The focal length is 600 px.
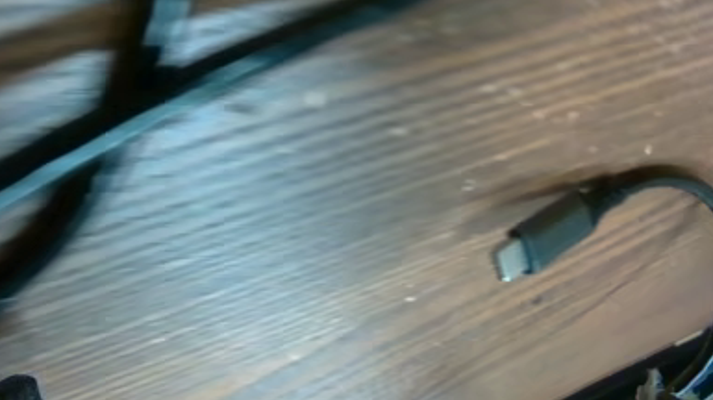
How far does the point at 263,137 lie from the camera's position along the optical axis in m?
0.089

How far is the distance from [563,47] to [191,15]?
0.064 metres

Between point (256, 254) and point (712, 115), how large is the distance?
11.6 centimetres

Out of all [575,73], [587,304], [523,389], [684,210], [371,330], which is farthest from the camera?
[523,389]

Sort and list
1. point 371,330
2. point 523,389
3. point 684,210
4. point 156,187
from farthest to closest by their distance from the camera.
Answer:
point 523,389
point 684,210
point 371,330
point 156,187

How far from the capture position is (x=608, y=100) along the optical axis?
12.2 centimetres

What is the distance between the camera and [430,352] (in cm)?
19.1

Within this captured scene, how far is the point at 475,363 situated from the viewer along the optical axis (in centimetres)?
22.0

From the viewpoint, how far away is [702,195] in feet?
0.587

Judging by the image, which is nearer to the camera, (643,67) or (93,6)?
(93,6)

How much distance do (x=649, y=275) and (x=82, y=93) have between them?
21.7 centimetres

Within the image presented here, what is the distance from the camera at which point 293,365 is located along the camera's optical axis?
0.155m

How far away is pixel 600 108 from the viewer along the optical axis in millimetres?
123

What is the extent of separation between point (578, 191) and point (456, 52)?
71 mm

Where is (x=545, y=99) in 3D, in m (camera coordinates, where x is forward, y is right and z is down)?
(0.112, 0.035, -0.019)

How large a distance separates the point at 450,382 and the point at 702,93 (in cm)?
13.5

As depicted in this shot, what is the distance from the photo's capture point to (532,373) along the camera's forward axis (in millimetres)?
269

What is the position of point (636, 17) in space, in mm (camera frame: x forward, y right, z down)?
(105, 48, -32)

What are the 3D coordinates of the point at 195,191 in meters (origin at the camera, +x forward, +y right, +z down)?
(0.091, -0.025, -0.001)

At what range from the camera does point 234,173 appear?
9.2cm

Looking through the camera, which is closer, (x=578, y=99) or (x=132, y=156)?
(x=132, y=156)

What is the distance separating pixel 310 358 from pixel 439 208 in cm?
5.7
